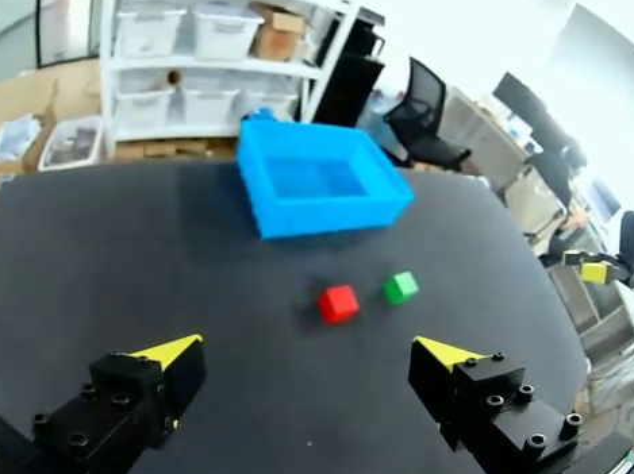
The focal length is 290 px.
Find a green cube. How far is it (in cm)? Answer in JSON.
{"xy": [402, 286], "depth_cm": 34.6}
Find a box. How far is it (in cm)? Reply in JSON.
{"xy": [327, 212], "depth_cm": 35.6}
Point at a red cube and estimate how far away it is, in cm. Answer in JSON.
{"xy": [335, 304], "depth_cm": 29.9}
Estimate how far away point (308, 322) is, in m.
0.305
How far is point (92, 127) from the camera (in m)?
1.128
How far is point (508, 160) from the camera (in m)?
2.074
